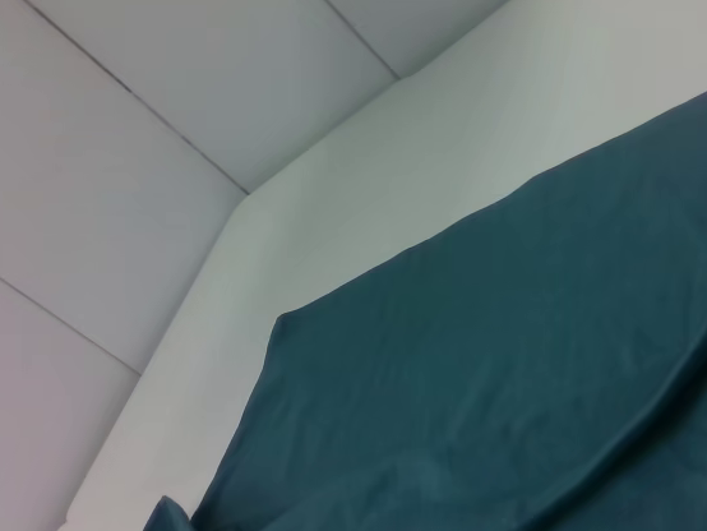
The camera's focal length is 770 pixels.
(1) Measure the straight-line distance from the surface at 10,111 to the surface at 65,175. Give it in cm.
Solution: Approx. 10.9 cm
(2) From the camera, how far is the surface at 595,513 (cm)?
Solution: Approx. 34.7 cm
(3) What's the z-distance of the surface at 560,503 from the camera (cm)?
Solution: Approx. 36.6 cm
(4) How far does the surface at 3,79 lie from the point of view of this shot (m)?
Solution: Approx. 1.083 m
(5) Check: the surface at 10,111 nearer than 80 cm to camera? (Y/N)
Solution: N
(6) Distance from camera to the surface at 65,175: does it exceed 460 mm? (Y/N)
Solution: Y
